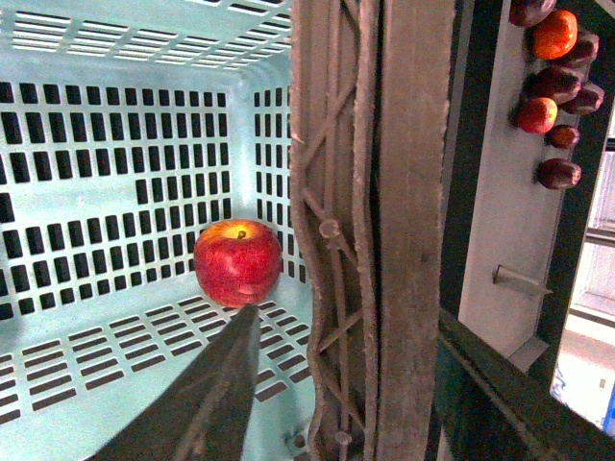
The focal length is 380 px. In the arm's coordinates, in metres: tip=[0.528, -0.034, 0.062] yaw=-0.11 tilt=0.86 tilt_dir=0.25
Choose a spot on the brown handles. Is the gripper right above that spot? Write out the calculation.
Brown handles: at (407, 192)
Spot straight below the gripper: (40, 193)
Gap right in the image ~ -0.011 m, ignoring height (the point only appears right of the landing spot because of the viewpoint)
Gap up in the image ~ 0.036 m
Image right, in the arm's axes = (cos(yaw), sin(yaw)) = (cos(-0.11), sin(-0.11)) = (0.994, -0.110)
Image up, in the arm's axes = (-sin(yaw), cos(yaw)) = (0.110, 0.994)
Move = gap right * image right + gap up * image up = -0.011 * (0.994, -0.110) + 0.036 * (0.110, 0.994) = (-0.007, 0.037) m
Goal = tip + move = (0.528, -0.034) + (-0.007, 0.037) = (0.521, 0.003) m
Distance to move = sqrt((-0.007)**2 + 0.037**2) = 0.038 m
Lined up (within 0.02 m)? 0.038 >= 0.02, so no
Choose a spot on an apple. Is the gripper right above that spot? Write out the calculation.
Apple: at (237, 262)
Spot straight below the gripper: (40, 193)
Gap right in the image ~ 0.117 m
Gap up in the image ~ -0.061 m
Image right, in the arm's axes = (cos(yaw), sin(yaw)) = (cos(-0.11), sin(-0.11)) = (0.994, -0.110)
Image up, in the arm's axes = (-sin(yaw), cos(yaw)) = (0.110, 0.994)
Move = gap right * image right + gap up * image up = 0.117 * (0.994, -0.110) + (-0.061) * (0.110, 0.994) = (0.110, -0.074) m
Goal = tip + move = (0.528, -0.034) + (0.110, -0.074) = (0.638, -0.108) m
Distance to move = sqrt(0.110**2 + (-0.074)**2) = 0.133 m
Lined up (within 0.02 m)? 0.133 >= 0.02, so no
